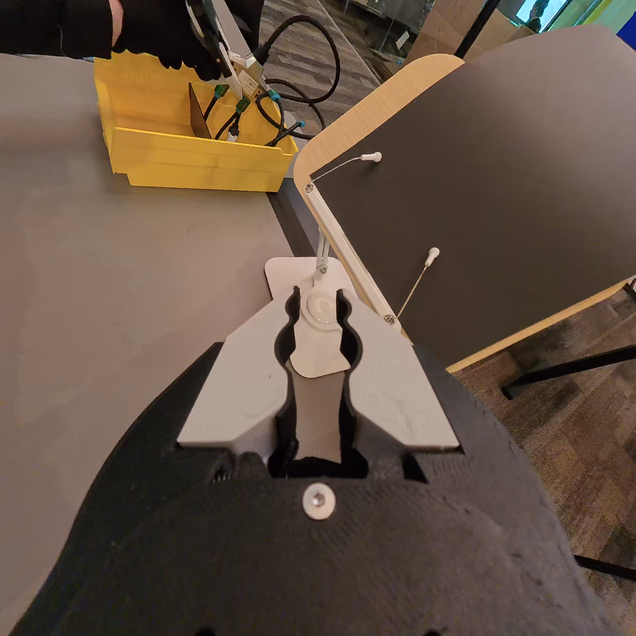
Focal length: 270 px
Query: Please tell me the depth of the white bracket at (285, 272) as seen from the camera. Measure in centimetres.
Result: approx. 47.9 centimetres
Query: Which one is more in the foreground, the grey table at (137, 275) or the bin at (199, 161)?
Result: the grey table
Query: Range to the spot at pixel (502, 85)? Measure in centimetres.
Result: approx. 29.9 centimetres
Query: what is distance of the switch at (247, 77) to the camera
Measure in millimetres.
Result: approx. 497 millimetres
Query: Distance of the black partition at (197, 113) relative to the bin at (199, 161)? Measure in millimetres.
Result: approx. 135 millimetres
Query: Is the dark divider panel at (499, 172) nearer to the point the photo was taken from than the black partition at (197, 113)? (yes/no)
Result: yes
